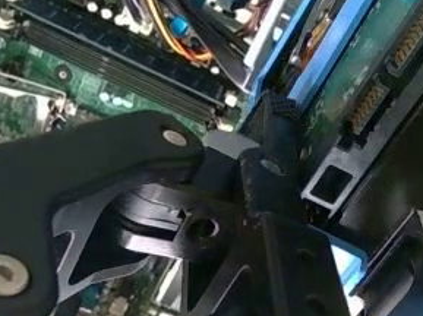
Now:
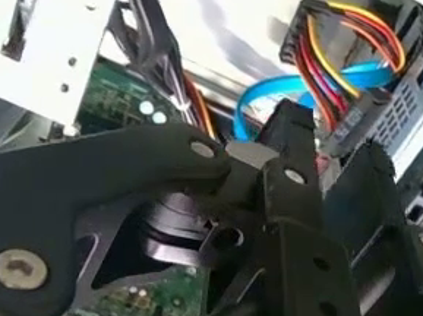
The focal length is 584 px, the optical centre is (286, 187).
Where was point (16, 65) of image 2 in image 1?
out of view
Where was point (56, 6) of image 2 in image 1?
out of view
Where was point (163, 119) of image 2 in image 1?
out of view
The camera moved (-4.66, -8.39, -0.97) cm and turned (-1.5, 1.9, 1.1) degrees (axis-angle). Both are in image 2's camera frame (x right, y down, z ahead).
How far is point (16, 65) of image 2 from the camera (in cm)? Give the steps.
Same point in image 1: out of view, so can't triangulate
Estimated depth: about 18.5 cm
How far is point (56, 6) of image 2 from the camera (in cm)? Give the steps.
Same point in image 1: out of view, so can't triangulate
Estimated depth: about 17.4 cm
